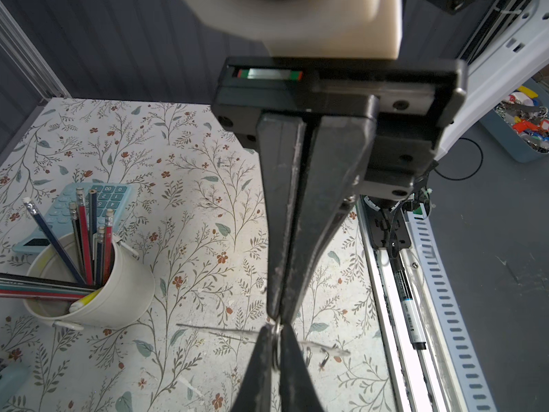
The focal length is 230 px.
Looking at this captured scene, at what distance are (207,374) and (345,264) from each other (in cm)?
25.6

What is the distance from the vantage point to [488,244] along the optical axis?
0.427 metres

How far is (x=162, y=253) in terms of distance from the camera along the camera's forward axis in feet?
1.277

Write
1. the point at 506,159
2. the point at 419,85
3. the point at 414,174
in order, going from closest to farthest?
1. the point at 419,85
2. the point at 414,174
3. the point at 506,159

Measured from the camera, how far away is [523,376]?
32.8cm

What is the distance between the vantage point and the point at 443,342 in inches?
13.51

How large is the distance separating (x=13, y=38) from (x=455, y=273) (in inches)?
38.44

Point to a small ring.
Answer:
[277, 339]

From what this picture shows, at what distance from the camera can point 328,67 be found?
0.094 meters

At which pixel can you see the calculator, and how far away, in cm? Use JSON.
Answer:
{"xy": [106, 199], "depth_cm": 41.3}

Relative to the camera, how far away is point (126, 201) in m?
0.422

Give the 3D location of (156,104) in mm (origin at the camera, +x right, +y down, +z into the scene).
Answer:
(-290, -232, 568)

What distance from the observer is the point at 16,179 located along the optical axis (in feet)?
1.462

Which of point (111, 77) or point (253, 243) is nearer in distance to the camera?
point (253, 243)

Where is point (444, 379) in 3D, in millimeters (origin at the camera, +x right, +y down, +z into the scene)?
(236, 226, 321)

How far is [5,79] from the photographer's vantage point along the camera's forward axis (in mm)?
502

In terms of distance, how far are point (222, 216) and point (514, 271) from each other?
1.723 feet

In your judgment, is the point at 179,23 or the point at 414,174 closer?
the point at 414,174

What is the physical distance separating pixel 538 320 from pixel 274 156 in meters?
0.535
